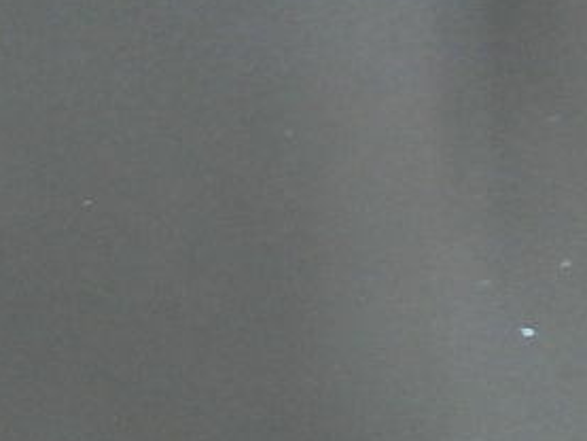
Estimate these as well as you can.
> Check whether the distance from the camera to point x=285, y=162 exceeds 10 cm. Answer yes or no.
yes
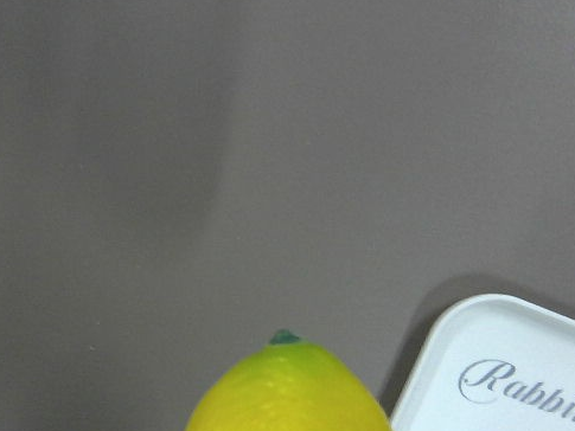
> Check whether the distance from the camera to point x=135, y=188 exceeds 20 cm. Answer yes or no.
yes
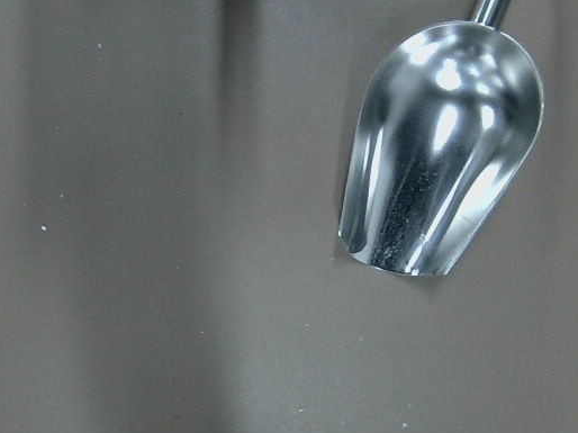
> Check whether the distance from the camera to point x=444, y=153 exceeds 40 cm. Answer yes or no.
no
